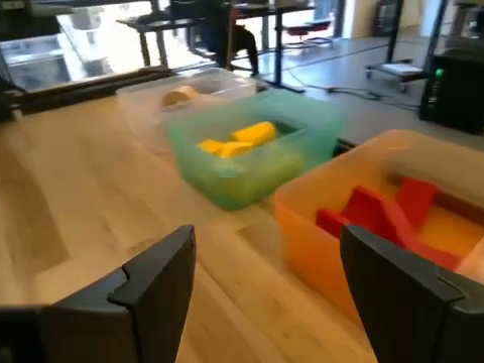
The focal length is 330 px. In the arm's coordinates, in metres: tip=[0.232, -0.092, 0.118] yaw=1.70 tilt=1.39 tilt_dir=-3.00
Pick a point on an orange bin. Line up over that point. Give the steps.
Orange bin: pixel (477, 192)
Spot straight below the gripper: below the image
Gap right in the image ≈ 0.199 m
Gap up in the image ≈ 0.167 m
Image right, in the arm's axes = (cos(yaw), sin(yaw)) = (cos(1.70), sin(1.70)) = (-0.129, 0.992)
Image up, in the arm's axes = (-sin(yaw), cos(yaw)) = (-0.992, -0.129)
Move = gap right * image right + gap up * image up = 0.199 * (-0.129, 0.992) + 0.167 * (-0.992, -0.129) = (-0.191, 0.176) m
Goal = tip + move = (0.232, -0.092) + (-0.191, 0.176) = (0.041, 0.084) m
Length of the move = sqrt((-0.191)^2 + 0.176^2) = 0.260 m
Lined up before moving (within 0.02 m)? 0.260 >= 0.02, so no
